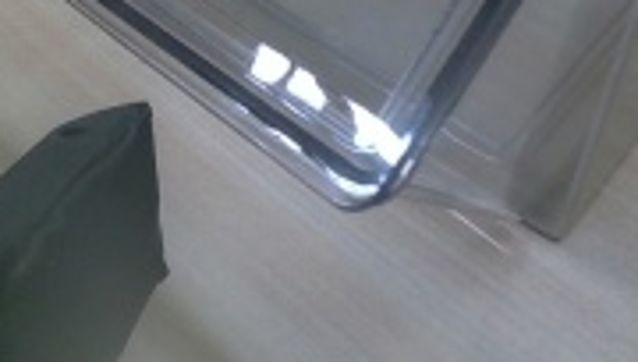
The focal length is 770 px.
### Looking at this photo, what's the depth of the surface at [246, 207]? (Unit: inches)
Approximately 7.4 inches.

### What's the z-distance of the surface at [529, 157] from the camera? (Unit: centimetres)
Approximately 16.7 centimetres.

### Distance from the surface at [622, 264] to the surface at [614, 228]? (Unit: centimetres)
Approximately 0.8 centimetres.

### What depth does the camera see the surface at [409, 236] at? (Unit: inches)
Approximately 7.0 inches.

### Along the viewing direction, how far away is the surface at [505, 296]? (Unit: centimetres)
Approximately 16.7 centimetres.

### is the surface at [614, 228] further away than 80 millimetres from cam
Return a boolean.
True

